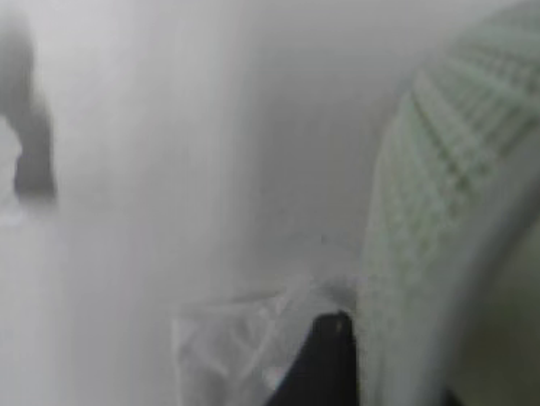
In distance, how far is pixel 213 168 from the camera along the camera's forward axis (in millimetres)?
186

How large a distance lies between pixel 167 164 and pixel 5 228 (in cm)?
4.3

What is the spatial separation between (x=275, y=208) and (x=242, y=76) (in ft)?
0.12

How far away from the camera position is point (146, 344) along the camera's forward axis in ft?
0.65

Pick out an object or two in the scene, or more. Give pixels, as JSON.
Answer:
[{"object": "basket wall", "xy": [490, 103]}]

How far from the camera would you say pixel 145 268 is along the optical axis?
0.19m

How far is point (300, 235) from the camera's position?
192 mm

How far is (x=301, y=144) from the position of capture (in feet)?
0.61

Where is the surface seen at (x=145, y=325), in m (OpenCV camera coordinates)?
(-0.033, 0.033, 0.197)

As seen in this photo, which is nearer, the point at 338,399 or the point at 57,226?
the point at 338,399

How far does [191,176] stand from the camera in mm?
187

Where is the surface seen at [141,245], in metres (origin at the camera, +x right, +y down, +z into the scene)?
(-0.033, 0.011, 0.191)

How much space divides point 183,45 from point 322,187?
0.166ft

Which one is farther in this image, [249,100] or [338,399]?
[249,100]

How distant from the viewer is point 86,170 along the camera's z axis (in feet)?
0.61

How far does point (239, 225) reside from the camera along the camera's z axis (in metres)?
0.19

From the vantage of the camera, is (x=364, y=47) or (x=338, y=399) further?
(x=364, y=47)

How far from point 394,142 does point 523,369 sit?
0.207 feet
